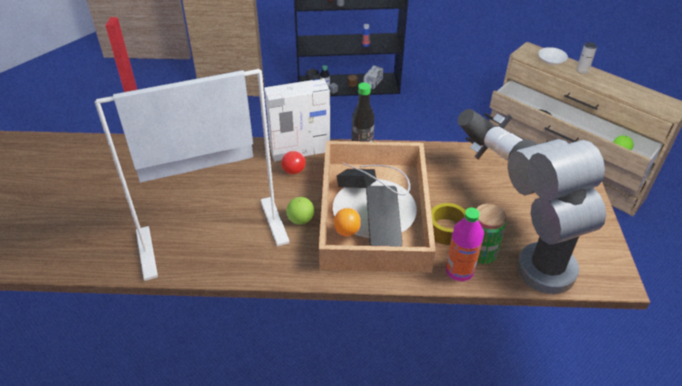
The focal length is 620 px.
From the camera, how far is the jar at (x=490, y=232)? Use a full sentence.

The z-distance from the camera to the jar at (x=490, y=232) is 1.36 m.

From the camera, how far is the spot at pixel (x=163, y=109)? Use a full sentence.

The z-distance from the camera to the spot at pixel (x=163, y=109) is 1.21 m.

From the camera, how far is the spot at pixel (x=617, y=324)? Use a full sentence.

The z-distance from the camera to the spot at pixel (x=617, y=324) is 2.44 m.

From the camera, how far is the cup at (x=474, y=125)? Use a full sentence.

The z-distance from the camera to the cup at (x=474, y=125) is 1.53 m.

